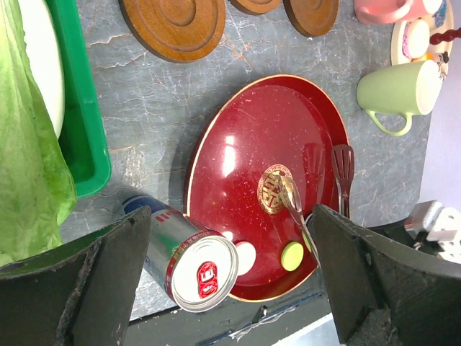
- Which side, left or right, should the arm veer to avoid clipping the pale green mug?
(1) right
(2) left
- 2
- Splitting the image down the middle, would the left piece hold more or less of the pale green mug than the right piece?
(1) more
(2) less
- 2
